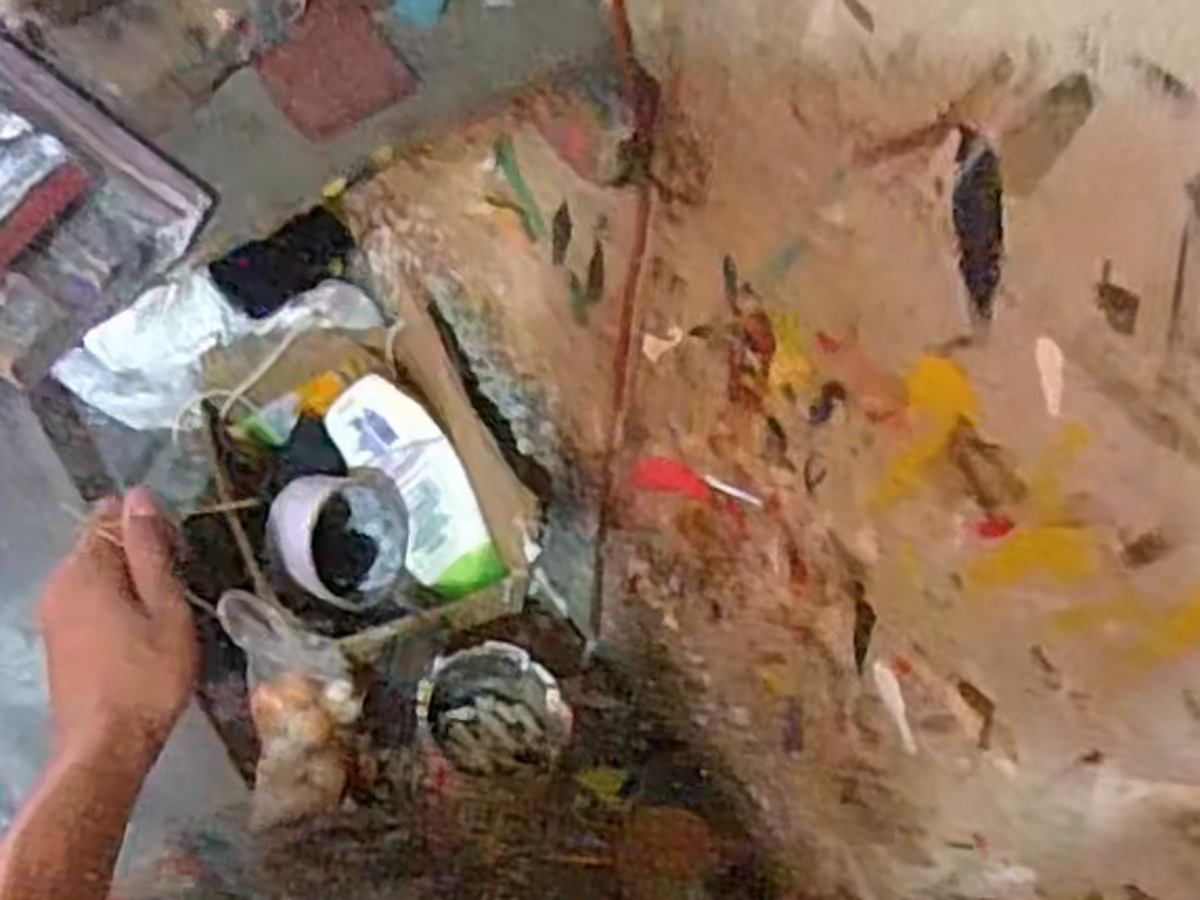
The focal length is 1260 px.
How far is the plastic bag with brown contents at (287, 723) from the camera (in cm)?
73.4
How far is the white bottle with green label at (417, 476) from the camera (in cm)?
83.6
